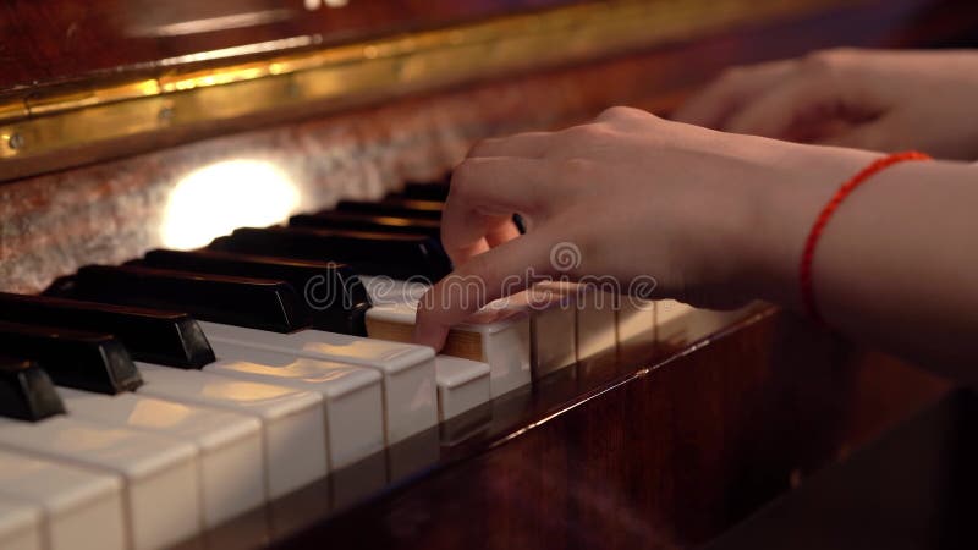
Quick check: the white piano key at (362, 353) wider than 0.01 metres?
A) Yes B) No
A
